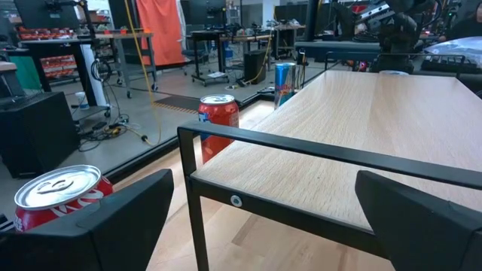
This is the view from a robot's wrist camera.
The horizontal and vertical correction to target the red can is one hundred forty-six millimetres left and forty-five millimetres down.
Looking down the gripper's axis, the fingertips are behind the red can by fifty-four millimetres.
